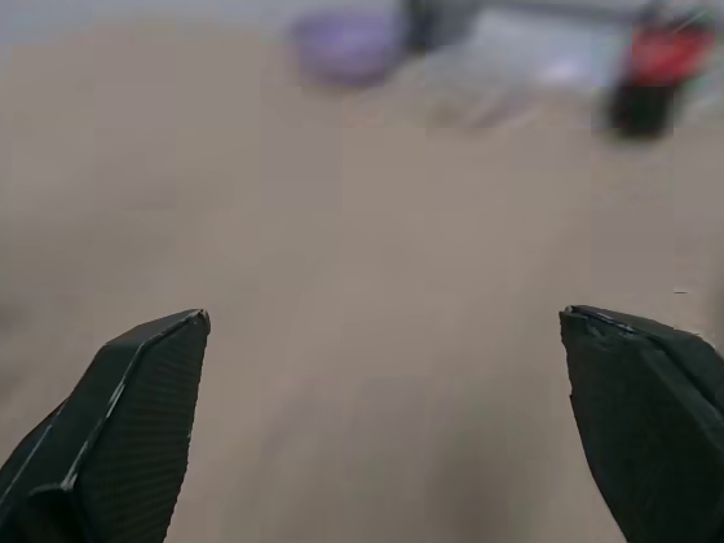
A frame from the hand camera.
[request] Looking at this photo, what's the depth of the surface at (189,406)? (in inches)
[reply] The depth of the surface at (189,406) is 3.5 inches.
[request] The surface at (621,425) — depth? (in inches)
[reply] The camera depth at the surface at (621,425) is 3.1 inches.
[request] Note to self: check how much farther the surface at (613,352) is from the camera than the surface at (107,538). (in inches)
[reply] Depth-wise, the surface at (613,352) exceeds the surface at (107,538) by 0.9 inches.
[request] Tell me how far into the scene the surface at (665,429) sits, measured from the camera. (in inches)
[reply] From the look of it, the surface at (665,429) is 2.7 inches from the camera.
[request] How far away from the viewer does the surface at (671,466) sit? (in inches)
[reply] The surface at (671,466) lies at roughly 2.6 inches from the camera.
